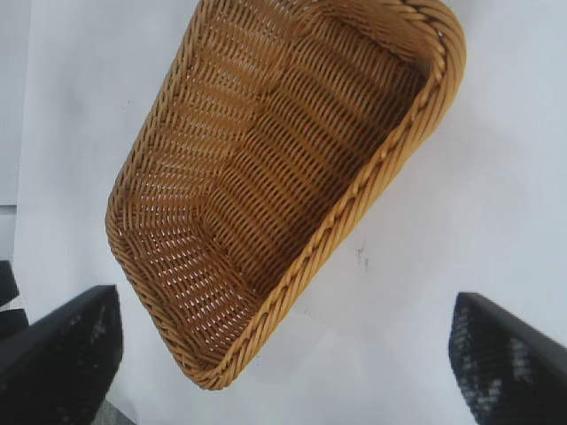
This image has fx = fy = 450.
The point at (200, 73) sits 33.6 centimetres from the camera.
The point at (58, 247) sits 59.7 centimetres from the camera.
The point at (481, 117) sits 27.9 centimetres from the camera.
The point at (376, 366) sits 32.6 centimetres from the camera.
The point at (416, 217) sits 30.3 centimetres from the camera.
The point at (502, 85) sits 27.3 centimetres from the camera.
